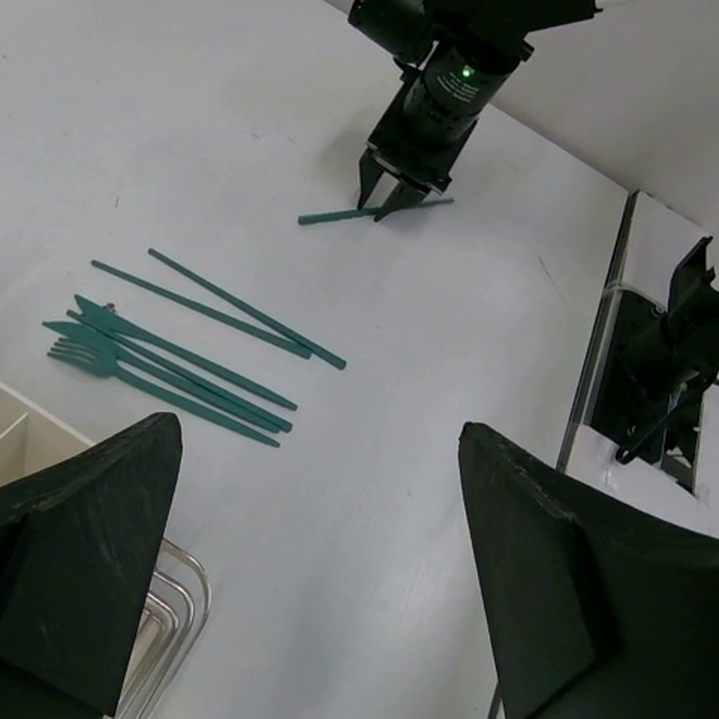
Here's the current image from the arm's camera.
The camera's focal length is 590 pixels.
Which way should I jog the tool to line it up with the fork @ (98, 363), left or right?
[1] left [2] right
1
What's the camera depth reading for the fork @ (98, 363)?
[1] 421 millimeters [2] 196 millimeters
1
